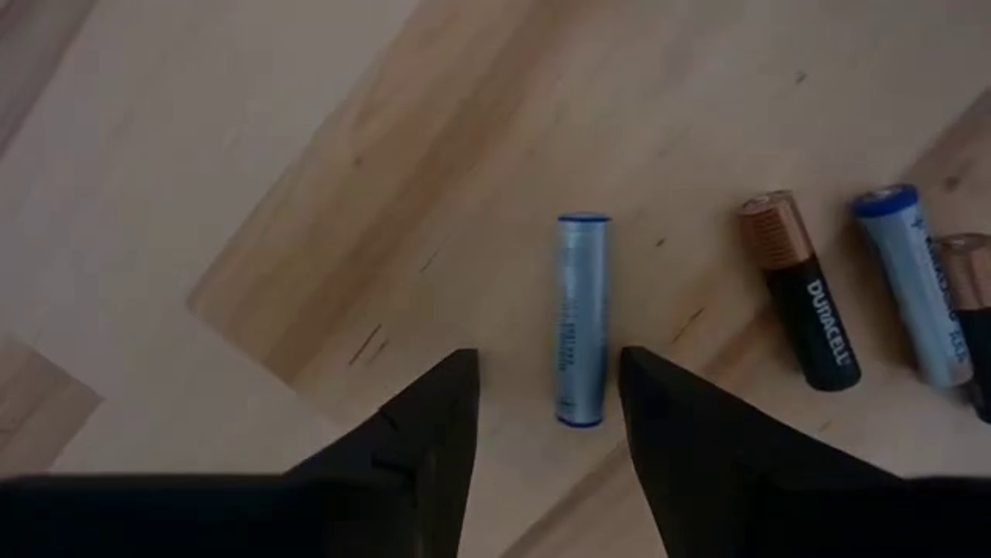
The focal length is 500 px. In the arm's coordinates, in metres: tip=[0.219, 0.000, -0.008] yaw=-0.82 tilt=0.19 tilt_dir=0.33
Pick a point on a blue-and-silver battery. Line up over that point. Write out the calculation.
Blue-and-silver battery: pixel (584, 316)
Spot straight below the gripper: (545, 371)
Gap right in the picture ~ 0.007 m
Gap up in the picture ~ 0.013 m
Picture right, in the arm's axes = (cos(yaw), sin(yaw)) = (cos(-0.82), sin(-0.82)) = (0.682, -0.731)
Picture up, in the arm's axes = (-sin(yaw), cos(yaw)) = (0.731, 0.682)
Move = gap right * picture right + gap up * picture up = 0.007 * (0.682, -0.731) + 0.013 * (0.731, 0.682) = (0.014, 0.004) m
Goal = tip + move = (0.219, 0.000) + (0.014, 0.004) = (0.233, 0.004) m
Distance to move = sqrt(0.014**2 + 0.004**2) = 0.015 m
Lined up before moving (within 0.02 m)? 0.015 < 0.02, so yes
